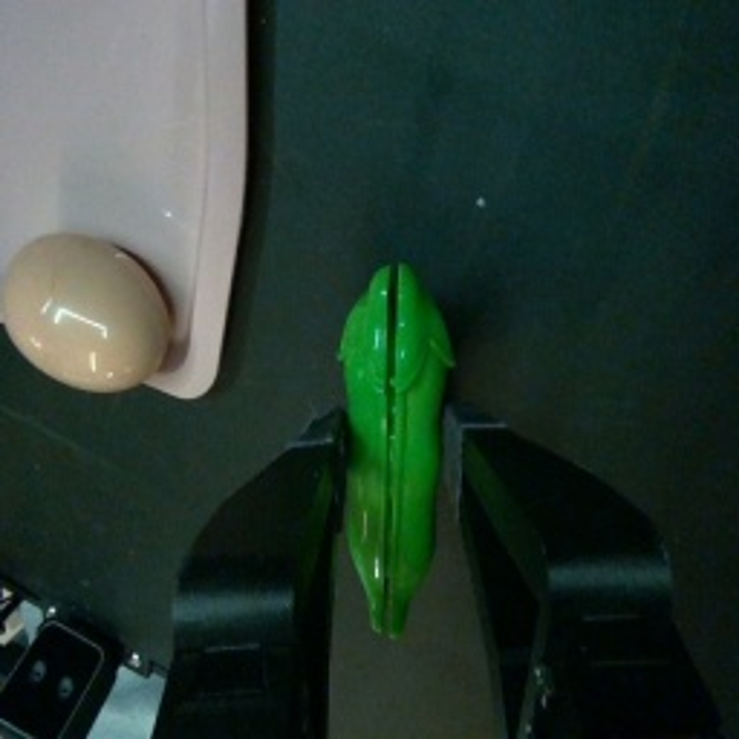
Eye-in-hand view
1. Quick check: how far is the plate @ (x=116, y=174) from pixel (x=212, y=171)? Reply in plain English.
My estimate is 0.046 m.
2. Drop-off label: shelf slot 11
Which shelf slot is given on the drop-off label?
Slot 11
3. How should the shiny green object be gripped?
Hold it gently by its sides, without squeezing too hard.
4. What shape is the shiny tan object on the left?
Rounded, like an egg
5. Tell me if the plate @ (x=116, y=174) is nearer to the camera than 0.11 m. Answer yes or no.
No
6. closer to camera: pixel (x=700, y=148) or pixel (x=122, y=131)? Reply in plain English.
Going with pixel (x=700, y=148).
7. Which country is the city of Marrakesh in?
Marrakesh is in Morocco.
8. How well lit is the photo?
It is rather dim, with bright reflections on the shiny objects.
9. I'd like the distance from the camera to the pea @ (x=396, y=434). Reply in plain English.
Depth: 0.123 m.
